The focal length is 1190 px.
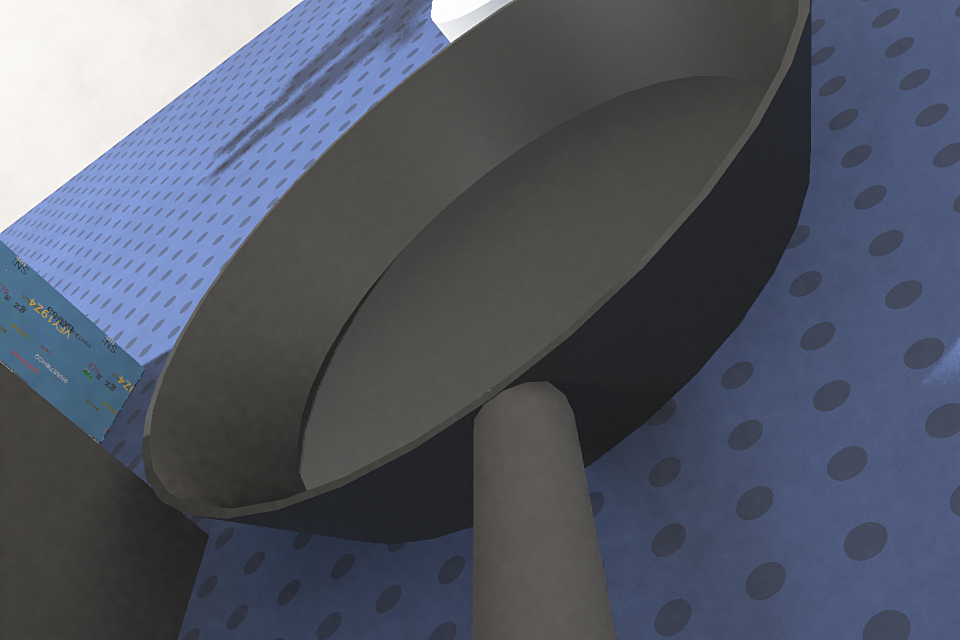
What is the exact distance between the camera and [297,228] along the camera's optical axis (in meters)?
0.447

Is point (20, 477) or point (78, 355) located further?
point (78, 355)

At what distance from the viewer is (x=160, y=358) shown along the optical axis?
56.1cm

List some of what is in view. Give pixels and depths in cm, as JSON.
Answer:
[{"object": "pan", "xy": [488, 278], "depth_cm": 38.6}]

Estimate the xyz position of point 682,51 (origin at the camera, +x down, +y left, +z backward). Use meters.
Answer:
(-0.089, -0.067, -0.395)

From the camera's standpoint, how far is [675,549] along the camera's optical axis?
24.8cm

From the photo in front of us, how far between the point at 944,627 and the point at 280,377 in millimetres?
264

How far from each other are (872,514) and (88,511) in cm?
23.3

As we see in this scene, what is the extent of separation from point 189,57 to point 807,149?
829mm

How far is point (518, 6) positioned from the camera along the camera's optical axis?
436mm

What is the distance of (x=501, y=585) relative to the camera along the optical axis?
17.9cm

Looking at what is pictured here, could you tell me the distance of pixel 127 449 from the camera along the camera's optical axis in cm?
50.3

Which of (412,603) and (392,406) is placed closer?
(412,603)

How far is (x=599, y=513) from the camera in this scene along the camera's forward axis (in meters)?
0.272

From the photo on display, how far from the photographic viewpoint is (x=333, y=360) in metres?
0.420

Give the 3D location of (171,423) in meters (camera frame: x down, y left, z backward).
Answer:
(0.033, 0.097, -0.373)

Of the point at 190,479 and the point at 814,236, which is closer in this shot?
the point at 814,236

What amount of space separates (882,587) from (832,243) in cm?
10.4
